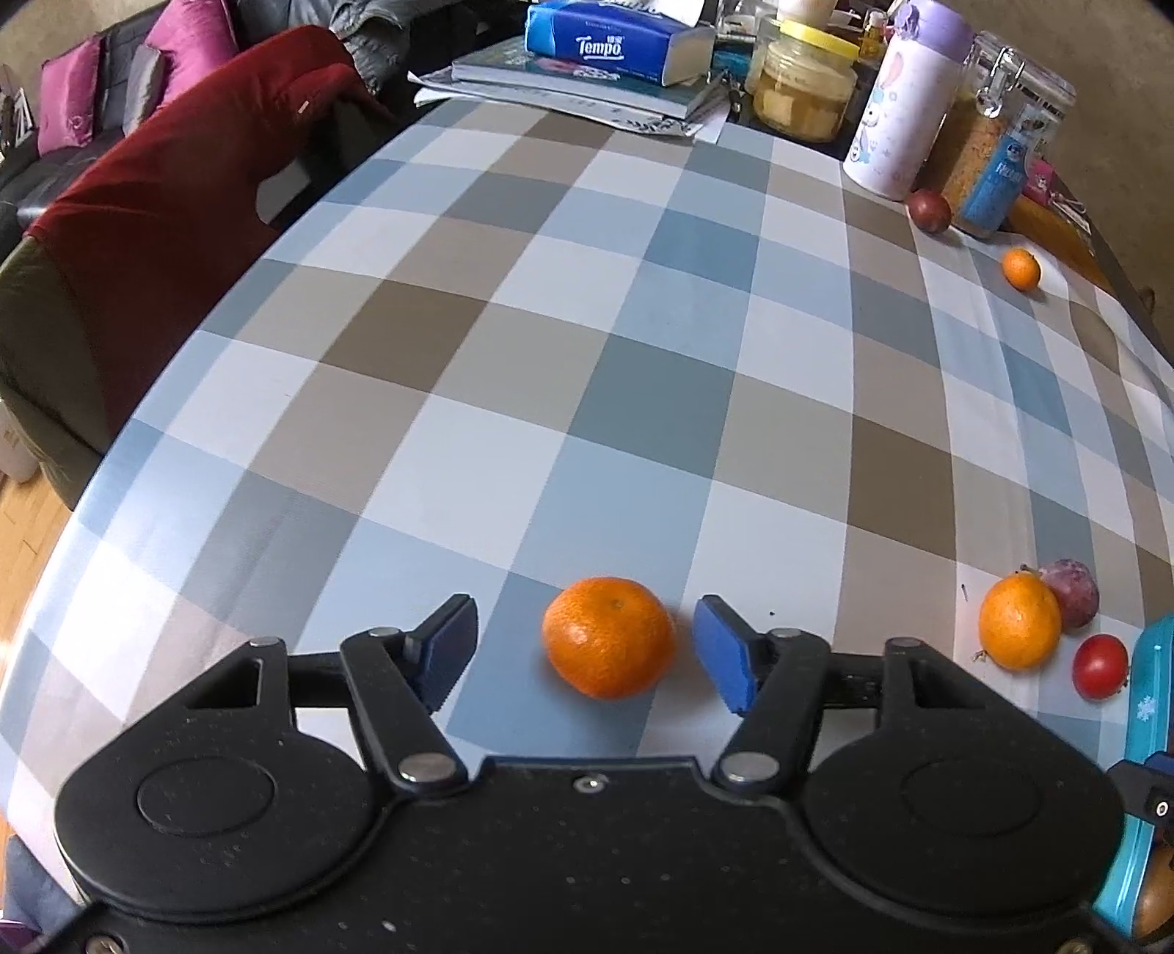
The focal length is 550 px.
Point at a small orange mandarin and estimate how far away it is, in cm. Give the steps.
Pixel: (608, 635)
Endpoints: (565, 681), (653, 593)
Size in the image = √((653 − 565)² + (681 − 593)²) = 124 px
Actual size ≈ 3.9 cm
Distance = focal length × actual size / size in the image = 550 × 3.9 / 124 = 17.3 cm
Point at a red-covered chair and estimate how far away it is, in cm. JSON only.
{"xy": [169, 213], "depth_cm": 26.0}
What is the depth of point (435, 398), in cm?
23.6
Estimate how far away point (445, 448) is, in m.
0.224
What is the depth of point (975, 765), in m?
0.051
